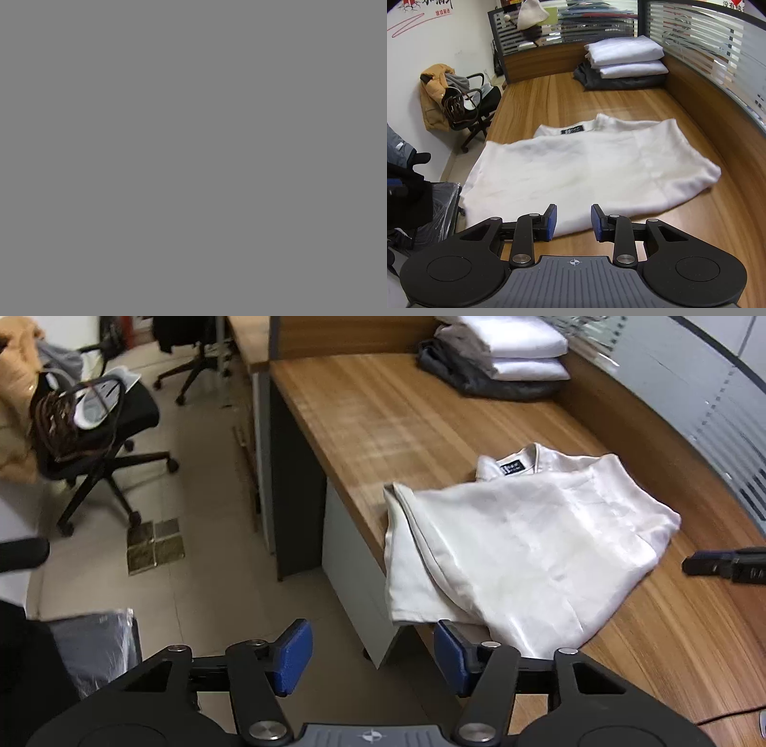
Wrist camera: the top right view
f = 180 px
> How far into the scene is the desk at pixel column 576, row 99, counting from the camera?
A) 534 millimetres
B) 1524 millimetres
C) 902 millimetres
A)
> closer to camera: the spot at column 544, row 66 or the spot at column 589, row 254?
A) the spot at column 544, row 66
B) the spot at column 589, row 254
B)
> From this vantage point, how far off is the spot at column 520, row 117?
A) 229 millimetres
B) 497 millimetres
B)
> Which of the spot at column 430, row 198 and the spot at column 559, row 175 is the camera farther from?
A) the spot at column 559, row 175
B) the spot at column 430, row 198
B)
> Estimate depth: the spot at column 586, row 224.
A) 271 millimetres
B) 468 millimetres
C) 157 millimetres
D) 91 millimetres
A)
